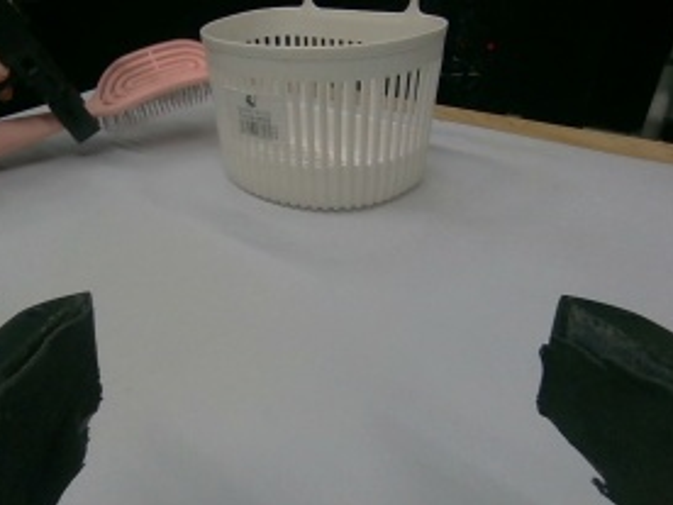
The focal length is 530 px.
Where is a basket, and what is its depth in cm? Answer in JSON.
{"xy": [323, 125], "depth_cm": 30.6}
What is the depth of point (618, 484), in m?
0.076
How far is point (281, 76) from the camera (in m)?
0.295
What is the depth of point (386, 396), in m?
0.215
